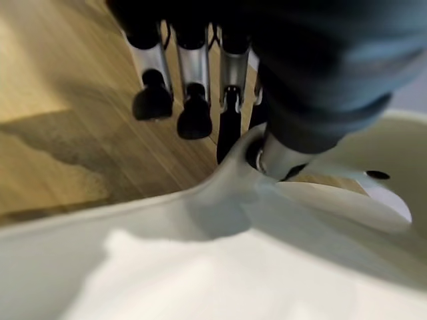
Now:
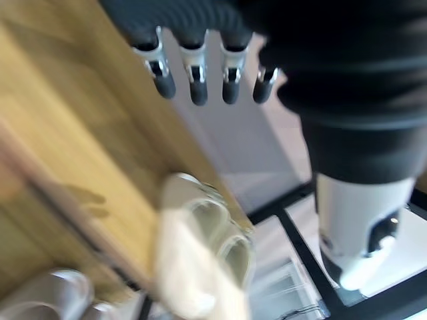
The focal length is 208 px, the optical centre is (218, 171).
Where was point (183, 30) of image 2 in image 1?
on the gripper
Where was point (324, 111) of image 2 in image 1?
on the gripper
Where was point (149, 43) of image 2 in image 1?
on the gripper
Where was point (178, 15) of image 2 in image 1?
on the gripper
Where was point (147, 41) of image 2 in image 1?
on the gripper
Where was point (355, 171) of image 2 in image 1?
on the gripper
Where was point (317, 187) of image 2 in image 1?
on the gripper
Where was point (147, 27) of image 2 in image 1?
on the gripper
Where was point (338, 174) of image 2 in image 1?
on the gripper
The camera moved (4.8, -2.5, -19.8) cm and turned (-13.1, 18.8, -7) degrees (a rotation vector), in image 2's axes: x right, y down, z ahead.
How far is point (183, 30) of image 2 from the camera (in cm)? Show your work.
Same point in image 1: it moves with the camera, so can't triangulate
Estimated depth ~ 7.0 cm
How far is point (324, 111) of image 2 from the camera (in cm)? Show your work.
Same point in image 1: it moves with the camera, so can't triangulate
Estimated depth ~ 6.7 cm
